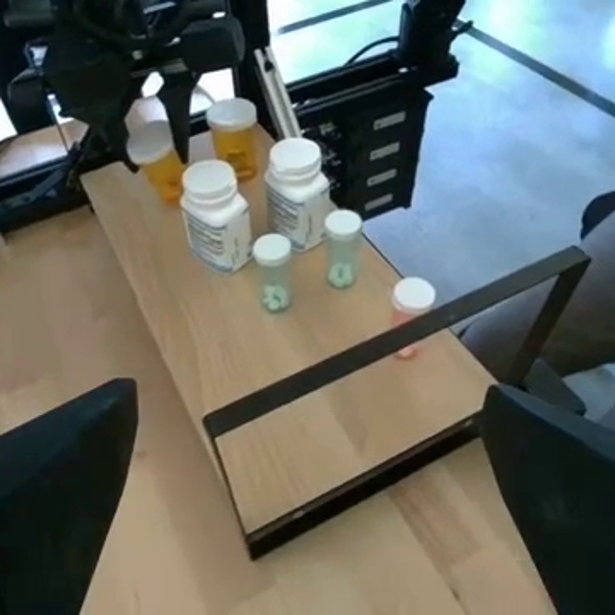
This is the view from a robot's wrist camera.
Give me the width of the bottle at x=212, y=202, please. The span of the bottle at x=212, y=202 from edge to edge is 5.1 centimetres.
What's the depth to the white cap at x=414, y=291? The range from the camera to the white cap at x=414, y=291 is 35.4 centimetres.
How long is the bottle at x=212, y=202? The physical length of the bottle at x=212, y=202 comes to roughly 8.9 centimetres.
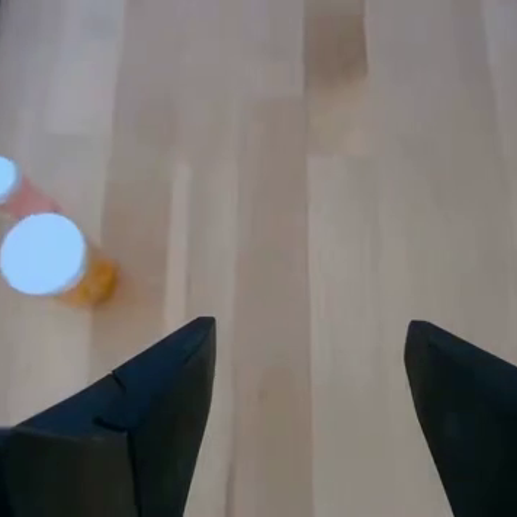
Give me the width of the white cap at x=44, y=249, please. The span of the white cap at x=44, y=249 from edge to edge is 4.5 centimetres.
What's the depth to the white cap at x=44, y=249? The range from the camera to the white cap at x=44, y=249 is 24.6 centimetres.
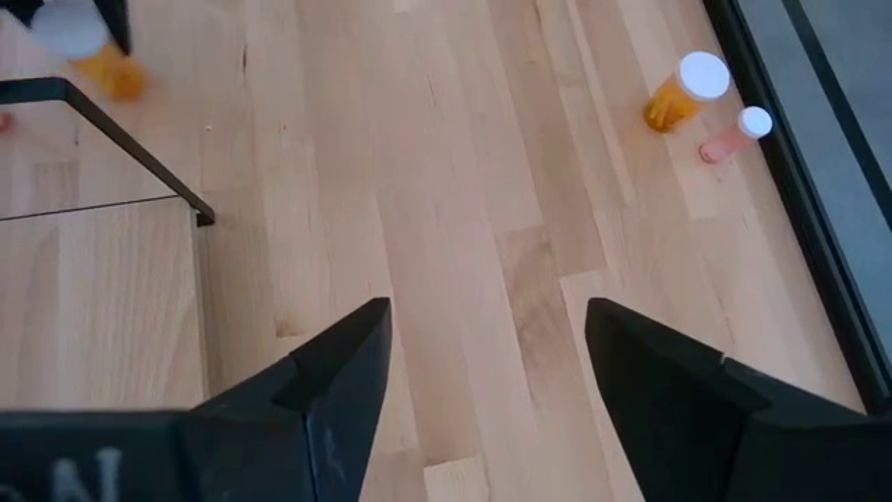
What's the depth to the orange bottle at x=70, y=28? The range from the camera to the orange bottle at x=70, y=28 is 31.8 centimetres.
